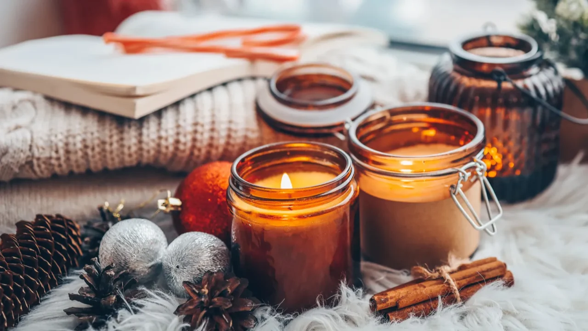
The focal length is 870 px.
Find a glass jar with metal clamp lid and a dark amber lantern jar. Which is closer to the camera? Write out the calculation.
Glass jar with metal clamp lid: at (421, 184), depth ≈ 54.9 cm
Dark amber lantern jar: at (506, 108), depth ≈ 62.7 cm
Compare the depths: 54.9 < 62.7
Answer: glass jar with metal clamp lid
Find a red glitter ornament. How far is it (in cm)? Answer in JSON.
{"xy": [205, 201], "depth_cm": 57.4}
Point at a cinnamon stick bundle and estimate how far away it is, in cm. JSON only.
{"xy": [437, 288], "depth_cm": 53.6}
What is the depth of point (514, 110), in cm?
62.7
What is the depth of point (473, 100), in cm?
63.2
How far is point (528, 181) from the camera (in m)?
0.650
